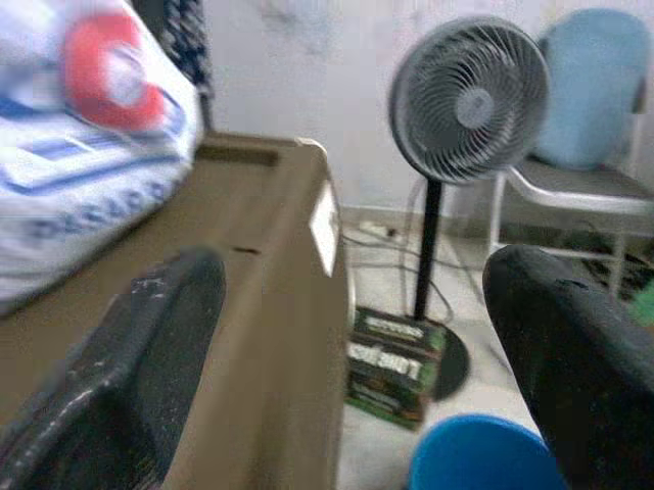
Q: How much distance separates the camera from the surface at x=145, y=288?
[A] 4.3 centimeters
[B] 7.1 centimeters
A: B
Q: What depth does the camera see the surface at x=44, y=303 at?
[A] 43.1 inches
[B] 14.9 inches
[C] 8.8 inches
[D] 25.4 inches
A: C
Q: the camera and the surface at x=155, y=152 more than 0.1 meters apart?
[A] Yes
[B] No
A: A
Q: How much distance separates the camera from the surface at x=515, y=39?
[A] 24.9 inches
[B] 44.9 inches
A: A
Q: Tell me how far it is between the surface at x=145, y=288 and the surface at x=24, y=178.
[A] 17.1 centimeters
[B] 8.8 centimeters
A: A
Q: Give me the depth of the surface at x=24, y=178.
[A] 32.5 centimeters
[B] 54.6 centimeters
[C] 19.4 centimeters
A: C
